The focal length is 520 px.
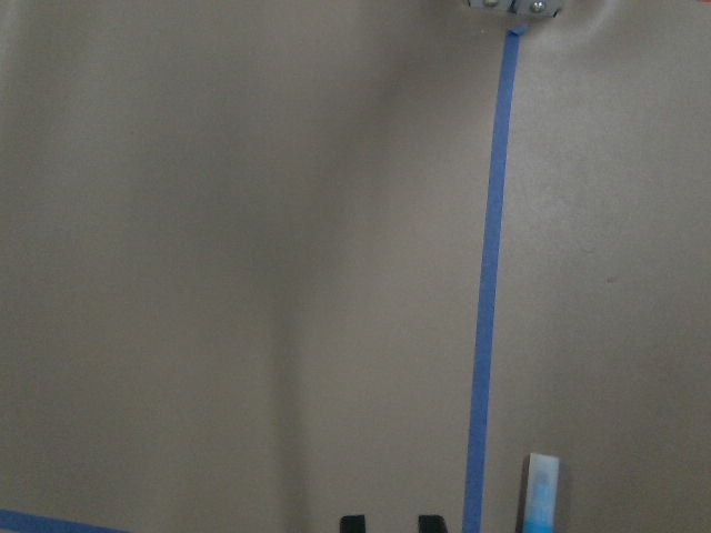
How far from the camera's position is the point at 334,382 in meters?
0.30

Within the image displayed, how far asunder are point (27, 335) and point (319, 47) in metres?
0.27

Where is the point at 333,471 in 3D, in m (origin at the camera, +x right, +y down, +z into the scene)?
(-0.012, 0.115, 0.293)

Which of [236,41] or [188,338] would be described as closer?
[188,338]

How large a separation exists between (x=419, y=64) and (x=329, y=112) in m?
0.07

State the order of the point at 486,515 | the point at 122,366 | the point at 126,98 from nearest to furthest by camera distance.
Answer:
the point at 486,515 → the point at 122,366 → the point at 126,98

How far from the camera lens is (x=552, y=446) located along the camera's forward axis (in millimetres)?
295

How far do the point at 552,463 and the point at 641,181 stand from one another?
0.19m

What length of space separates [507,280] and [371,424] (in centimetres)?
12.0

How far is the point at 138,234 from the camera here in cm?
32.8

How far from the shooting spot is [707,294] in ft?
1.04

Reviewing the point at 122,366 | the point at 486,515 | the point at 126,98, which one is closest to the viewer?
the point at 486,515

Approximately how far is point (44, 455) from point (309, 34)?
316 millimetres

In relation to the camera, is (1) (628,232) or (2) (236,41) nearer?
(1) (628,232)

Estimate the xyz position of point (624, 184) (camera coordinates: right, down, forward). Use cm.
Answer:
(17.5, -5.4, 33.4)

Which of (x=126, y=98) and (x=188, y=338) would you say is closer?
(x=188, y=338)

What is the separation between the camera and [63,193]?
33.6 cm

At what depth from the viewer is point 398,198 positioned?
0.33 meters

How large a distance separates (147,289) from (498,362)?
21.9 cm

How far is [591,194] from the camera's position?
1.092 feet

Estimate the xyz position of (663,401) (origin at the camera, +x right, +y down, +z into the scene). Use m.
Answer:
(0.181, 0.078, 0.301)

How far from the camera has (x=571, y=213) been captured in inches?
12.98

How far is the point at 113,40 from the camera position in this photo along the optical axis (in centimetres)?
36.3
